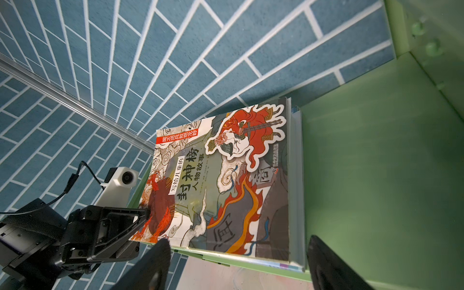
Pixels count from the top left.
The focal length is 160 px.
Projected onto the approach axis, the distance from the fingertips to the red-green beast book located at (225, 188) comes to 93 mm.
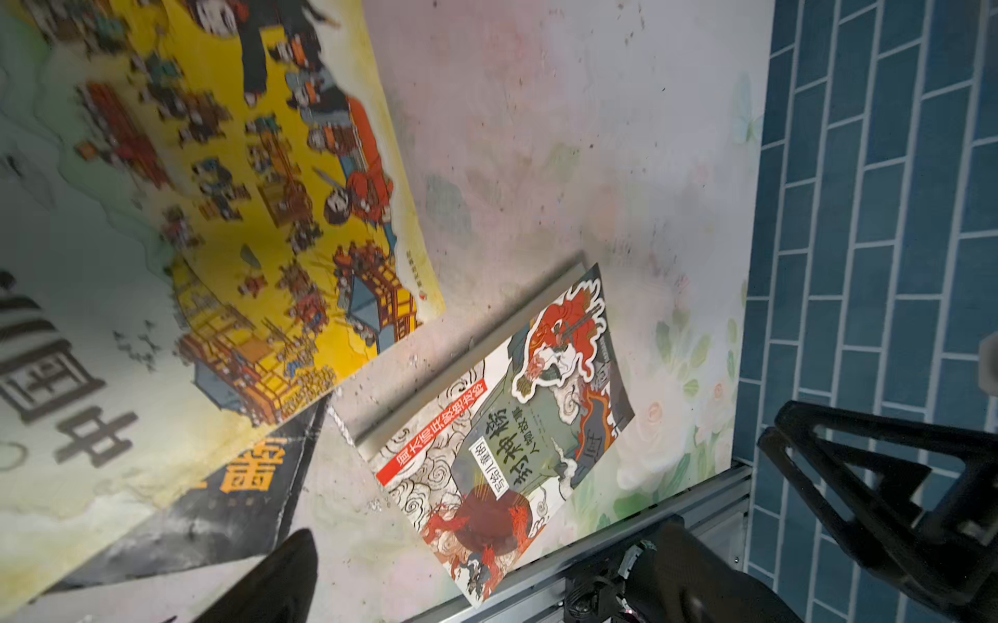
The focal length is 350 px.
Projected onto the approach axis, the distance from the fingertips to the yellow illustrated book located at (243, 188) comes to 101 mm.
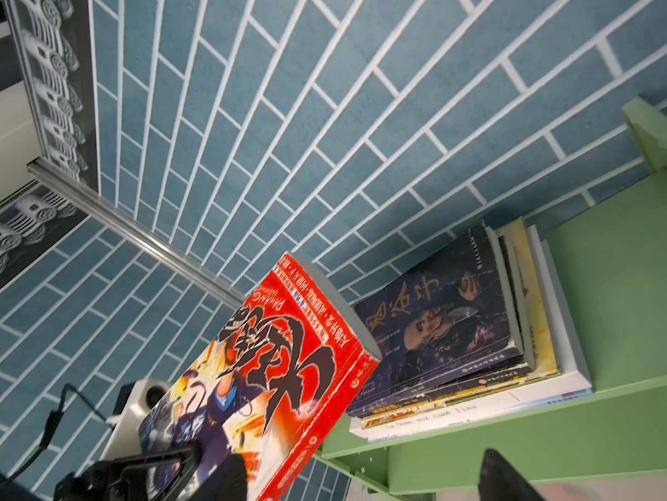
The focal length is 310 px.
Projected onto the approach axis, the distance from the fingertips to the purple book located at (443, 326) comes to 201 mm.
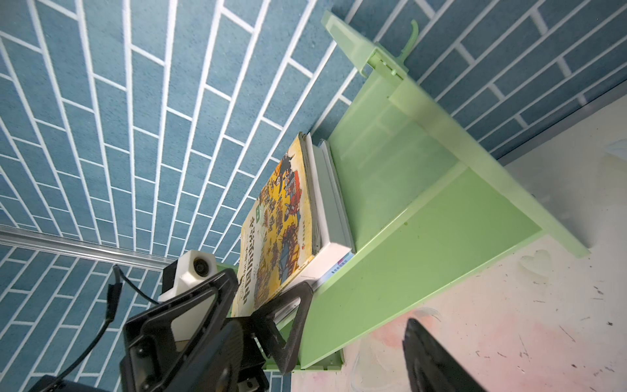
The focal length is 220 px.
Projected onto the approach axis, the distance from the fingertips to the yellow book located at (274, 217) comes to 197 mm.
